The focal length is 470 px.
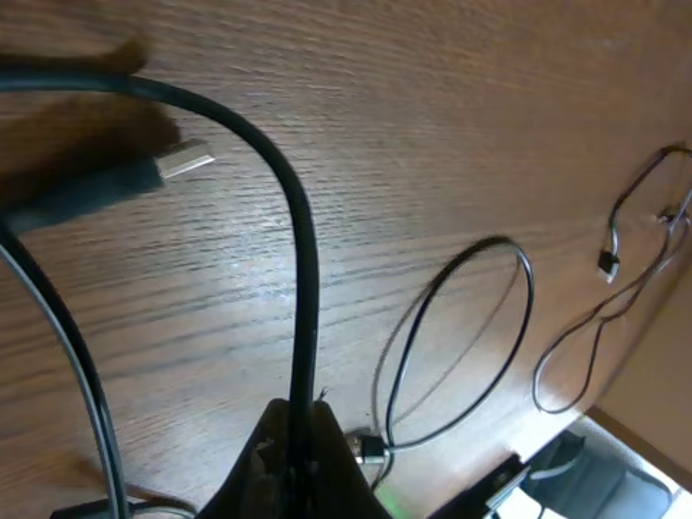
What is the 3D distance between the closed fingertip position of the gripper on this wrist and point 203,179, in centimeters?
6.8

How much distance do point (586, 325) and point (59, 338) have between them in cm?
48.9

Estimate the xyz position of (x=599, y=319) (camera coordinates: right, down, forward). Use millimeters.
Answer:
(266, 63, 513)

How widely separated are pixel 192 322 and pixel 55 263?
47 millimetres

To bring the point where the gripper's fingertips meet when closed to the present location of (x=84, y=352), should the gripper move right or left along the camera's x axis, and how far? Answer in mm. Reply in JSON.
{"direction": "left", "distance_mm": 58}

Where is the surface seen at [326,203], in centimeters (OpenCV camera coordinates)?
(-0.7, -1.9, 15.8)

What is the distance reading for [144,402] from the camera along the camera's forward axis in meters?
0.15

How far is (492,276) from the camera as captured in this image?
0.909 ft

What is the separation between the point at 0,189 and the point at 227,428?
4.89 inches

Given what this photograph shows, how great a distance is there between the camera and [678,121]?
35.9 centimetres

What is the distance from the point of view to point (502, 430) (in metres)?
0.48

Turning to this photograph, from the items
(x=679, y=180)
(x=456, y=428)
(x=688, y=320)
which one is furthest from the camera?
(x=688, y=320)

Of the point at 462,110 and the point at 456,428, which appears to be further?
the point at 456,428

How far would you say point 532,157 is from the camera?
0.784 ft

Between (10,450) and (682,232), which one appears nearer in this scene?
(10,450)

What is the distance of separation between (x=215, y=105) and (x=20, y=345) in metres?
0.08

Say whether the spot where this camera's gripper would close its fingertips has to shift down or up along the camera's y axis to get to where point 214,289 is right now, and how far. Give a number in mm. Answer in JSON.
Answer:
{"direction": "up", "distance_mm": 25}

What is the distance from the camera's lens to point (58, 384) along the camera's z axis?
12.2 centimetres

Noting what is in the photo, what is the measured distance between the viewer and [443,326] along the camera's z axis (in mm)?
268

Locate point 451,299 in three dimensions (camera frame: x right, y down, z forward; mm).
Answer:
(57, 21, 258)

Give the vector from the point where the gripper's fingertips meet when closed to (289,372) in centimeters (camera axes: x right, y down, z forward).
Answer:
(-1.5, 1.3, 9.6)

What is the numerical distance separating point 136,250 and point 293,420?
67 millimetres

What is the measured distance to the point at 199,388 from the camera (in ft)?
0.53

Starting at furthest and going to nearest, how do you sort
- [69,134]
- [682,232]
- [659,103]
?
[682,232], [659,103], [69,134]

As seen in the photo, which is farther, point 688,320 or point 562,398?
point 688,320

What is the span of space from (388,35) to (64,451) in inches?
6.24

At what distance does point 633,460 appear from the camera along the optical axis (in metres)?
2.21
